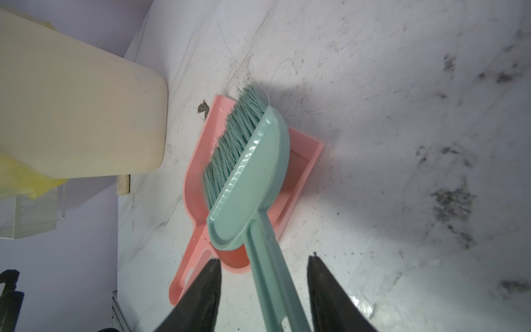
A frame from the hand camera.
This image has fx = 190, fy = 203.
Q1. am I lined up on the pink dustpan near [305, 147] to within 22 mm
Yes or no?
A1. no

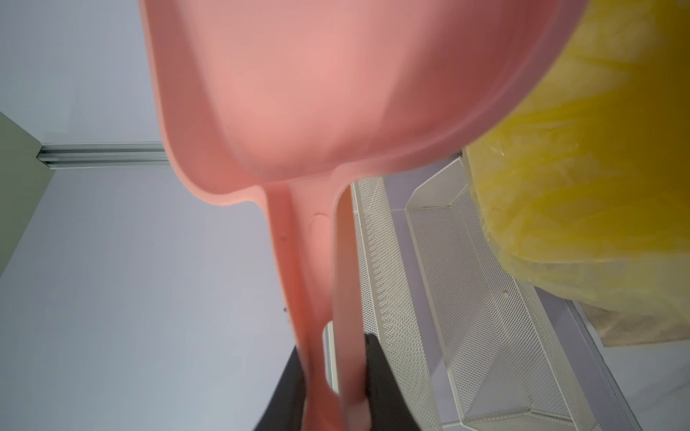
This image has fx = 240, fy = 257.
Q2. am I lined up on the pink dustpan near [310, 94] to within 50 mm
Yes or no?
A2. no

